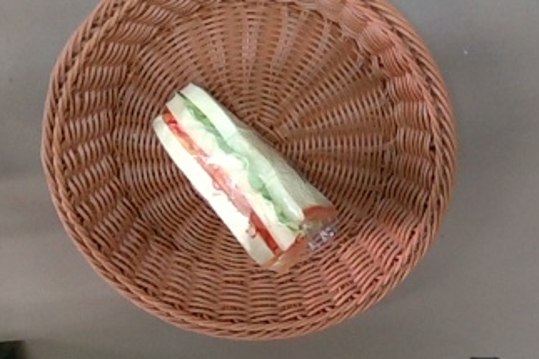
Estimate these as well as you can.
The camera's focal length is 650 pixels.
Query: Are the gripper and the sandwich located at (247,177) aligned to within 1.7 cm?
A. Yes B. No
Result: B. No
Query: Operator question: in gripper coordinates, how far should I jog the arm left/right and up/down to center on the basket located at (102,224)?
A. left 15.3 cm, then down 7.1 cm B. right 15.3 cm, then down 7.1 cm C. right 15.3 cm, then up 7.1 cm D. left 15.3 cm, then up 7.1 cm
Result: A. left 15.3 cm, then down 7.1 cm
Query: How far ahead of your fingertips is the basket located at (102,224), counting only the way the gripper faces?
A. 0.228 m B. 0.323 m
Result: B. 0.323 m
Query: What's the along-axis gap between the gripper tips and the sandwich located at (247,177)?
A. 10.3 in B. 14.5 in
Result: A. 10.3 in
